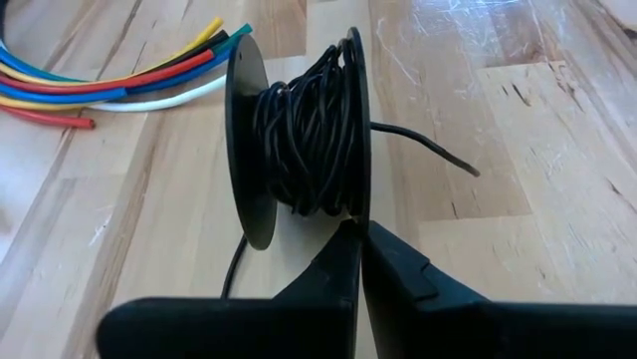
<question>What is the range offset of the surface at (157, 162) behind the surface at (547, 262)?</question>
<answer>Around 4.4 centimetres</answer>
<question>Say the depth of the surface at (40, 314).</question>
<answer>Around 12.2 centimetres</answer>
<question>What distance is the surface at (338, 176) from the camera at?</question>
<answer>Around 10.0 centimetres</answer>
<question>Please report the distance between the lens and the surface at (147, 184).</question>
<answer>Around 14.9 centimetres</answer>
<question>distance from camera to the surface at (384, 340)?</question>
<answer>Around 7.2 centimetres</answer>
<question>What is the distance between the surface at (147, 184) and the surface at (338, 176), measured point to point?</question>
<answer>Around 9.9 centimetres</answer>
<question>Judge whether the surface at (44, 341) lies more than 30 centimetres away from the camera. True or false?</question>
<answer>False</answer>
